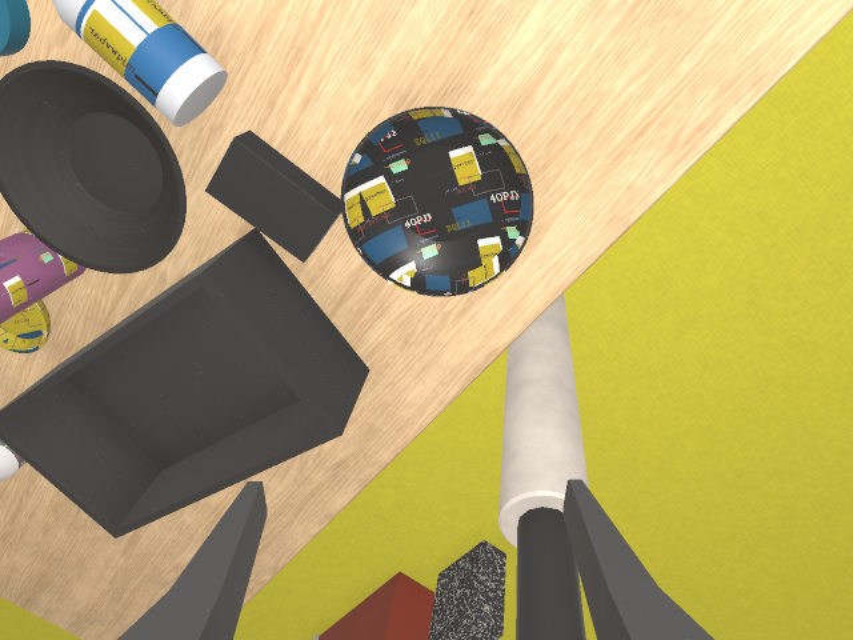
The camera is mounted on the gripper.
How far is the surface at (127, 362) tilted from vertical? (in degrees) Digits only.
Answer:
90
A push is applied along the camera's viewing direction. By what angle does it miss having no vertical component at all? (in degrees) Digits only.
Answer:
59
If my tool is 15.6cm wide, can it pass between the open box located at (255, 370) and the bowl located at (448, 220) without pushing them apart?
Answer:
No.
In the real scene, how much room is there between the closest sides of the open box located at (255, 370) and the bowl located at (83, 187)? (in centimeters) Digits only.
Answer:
2.1
